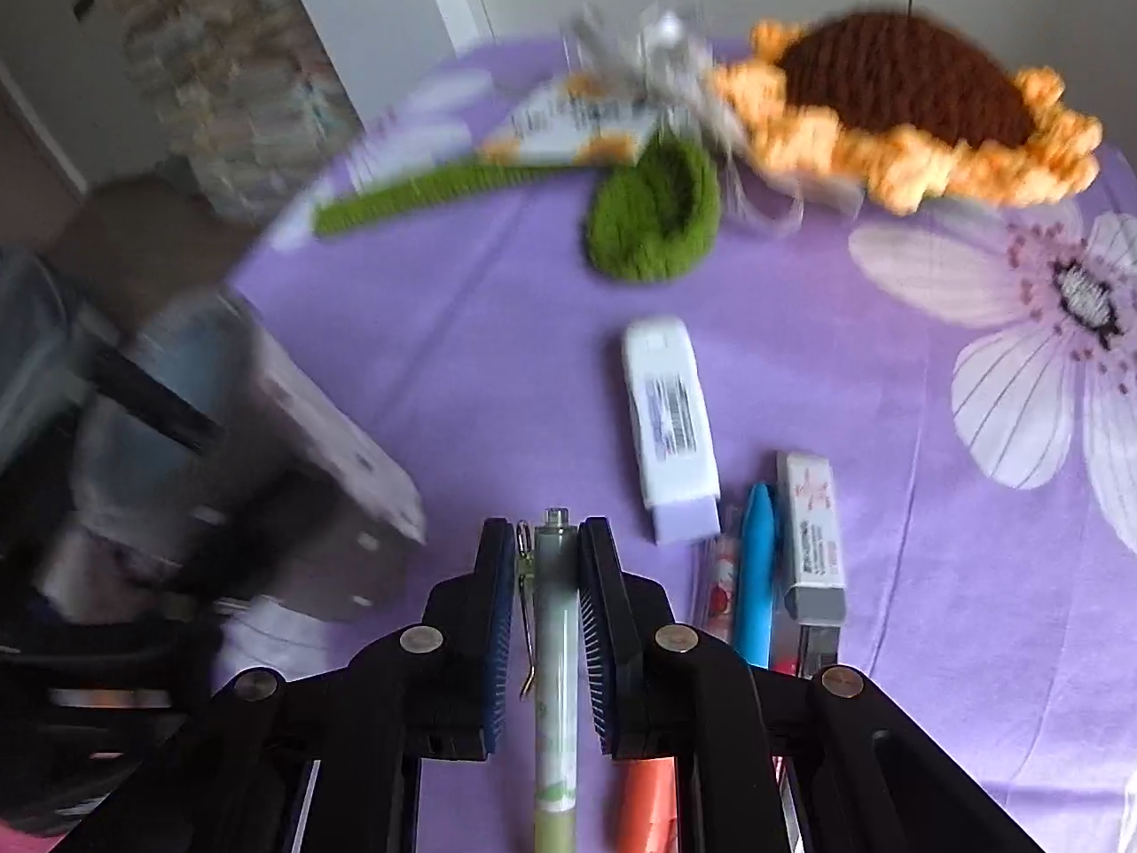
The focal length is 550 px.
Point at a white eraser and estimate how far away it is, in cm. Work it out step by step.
Location: (673, 449)
Endpoints: (632, 417), (704, 406)
Apparent size = √((704 - 632)² + (417 - 406)²) = 73 px
Physical size ≈ 2.4 cm
Distance from the camera = focal length × physical size / apparent size = 550 × 2.4 / 73 = 18.1 cm
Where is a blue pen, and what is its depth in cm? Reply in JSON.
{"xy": [757, 529], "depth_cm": 14.5}
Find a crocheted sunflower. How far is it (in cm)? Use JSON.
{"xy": [890, 101], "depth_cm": 16.6}
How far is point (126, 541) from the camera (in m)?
0.099
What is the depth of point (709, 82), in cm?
21.4
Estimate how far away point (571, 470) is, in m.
0.187
